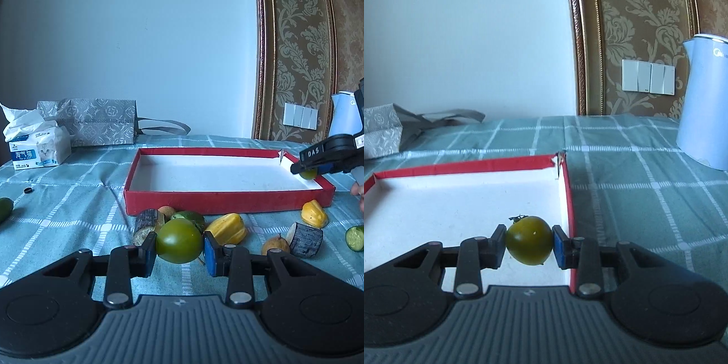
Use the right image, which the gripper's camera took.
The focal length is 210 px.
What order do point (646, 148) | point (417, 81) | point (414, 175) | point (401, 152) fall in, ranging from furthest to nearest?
point (417, 81)
point (401, 152)
point (646, 148)
point (414, 175)

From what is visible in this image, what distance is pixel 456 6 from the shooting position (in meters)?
0.422

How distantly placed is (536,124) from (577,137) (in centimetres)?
11.4

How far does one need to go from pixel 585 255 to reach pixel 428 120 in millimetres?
565

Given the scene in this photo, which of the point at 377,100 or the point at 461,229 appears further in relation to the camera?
the point at 377,100

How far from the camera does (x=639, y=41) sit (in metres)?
0.423

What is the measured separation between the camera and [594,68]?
1.550 feet

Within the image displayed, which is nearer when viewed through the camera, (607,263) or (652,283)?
(652,283)

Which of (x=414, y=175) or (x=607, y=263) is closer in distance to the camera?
(x=607, y=263)

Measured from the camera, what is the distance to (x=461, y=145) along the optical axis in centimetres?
39.0

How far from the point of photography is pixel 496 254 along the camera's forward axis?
9.0 cm

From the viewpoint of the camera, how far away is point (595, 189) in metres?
0.257

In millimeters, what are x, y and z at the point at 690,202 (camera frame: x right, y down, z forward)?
(188, 27, 222)

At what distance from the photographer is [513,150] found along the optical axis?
13.96 inches

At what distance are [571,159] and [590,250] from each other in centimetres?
24.5

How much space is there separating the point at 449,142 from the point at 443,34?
1.319ft

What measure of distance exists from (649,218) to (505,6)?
0.630 m

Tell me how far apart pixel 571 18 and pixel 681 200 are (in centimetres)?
46.6

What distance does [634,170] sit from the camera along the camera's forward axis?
28.8 cm

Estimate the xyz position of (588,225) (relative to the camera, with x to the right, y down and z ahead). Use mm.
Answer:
(44, 45, 209)

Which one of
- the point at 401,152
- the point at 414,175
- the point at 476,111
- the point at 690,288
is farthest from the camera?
the point at 476,111

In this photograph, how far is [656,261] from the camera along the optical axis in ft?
0.231

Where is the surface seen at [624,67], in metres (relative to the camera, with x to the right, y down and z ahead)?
(0.214, -0.300, 0.466)
